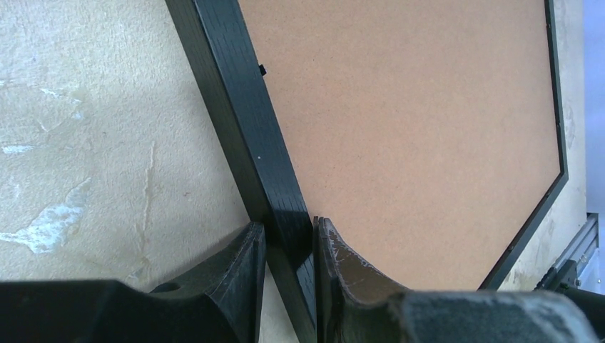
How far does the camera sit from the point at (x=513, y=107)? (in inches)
about 12.2 inches

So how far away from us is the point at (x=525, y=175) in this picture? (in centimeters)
about 33.8 centimeters

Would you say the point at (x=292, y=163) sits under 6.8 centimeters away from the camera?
no

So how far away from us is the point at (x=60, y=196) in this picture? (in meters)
about 0.108 meters

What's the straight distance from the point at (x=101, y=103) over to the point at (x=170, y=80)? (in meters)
about 0.028 meters

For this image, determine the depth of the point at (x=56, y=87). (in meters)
about 0.107 meters

